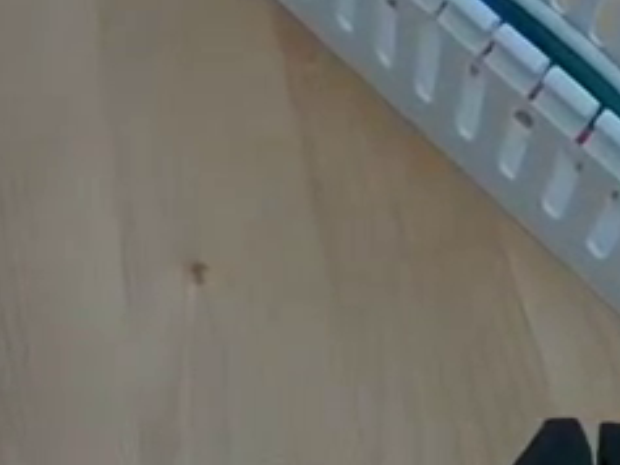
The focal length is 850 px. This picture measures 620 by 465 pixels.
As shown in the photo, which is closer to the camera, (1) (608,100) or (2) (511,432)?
(2) (511,432)

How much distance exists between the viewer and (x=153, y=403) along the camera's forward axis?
0.192m

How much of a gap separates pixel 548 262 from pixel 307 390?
7.0 centimetres

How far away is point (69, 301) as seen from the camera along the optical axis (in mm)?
205

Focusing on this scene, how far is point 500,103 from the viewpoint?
196mm

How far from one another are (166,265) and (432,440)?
0.246 feet

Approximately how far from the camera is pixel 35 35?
245 mm

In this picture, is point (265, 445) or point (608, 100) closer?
point (265, 445)

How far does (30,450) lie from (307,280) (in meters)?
0.069

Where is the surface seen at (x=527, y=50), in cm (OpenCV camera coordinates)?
(4.7, -3.9, 18.2)

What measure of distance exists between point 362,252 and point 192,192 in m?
0.044

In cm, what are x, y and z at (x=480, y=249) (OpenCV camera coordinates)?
(4.3, 0.4, 21.4)

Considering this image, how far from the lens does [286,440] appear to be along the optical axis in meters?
0.186

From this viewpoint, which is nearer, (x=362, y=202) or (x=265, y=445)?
(x=265, y=445)

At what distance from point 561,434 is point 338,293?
0.379 feet

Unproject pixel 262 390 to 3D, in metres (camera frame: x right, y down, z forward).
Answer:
(-0.010, 0.035, 0.193)

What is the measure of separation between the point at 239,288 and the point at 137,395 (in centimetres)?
3.4

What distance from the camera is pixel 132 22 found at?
0.812 ft

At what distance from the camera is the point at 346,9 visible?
0.223 metres

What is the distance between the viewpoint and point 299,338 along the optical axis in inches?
7.89

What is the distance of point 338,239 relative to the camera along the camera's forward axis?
0.215 meters
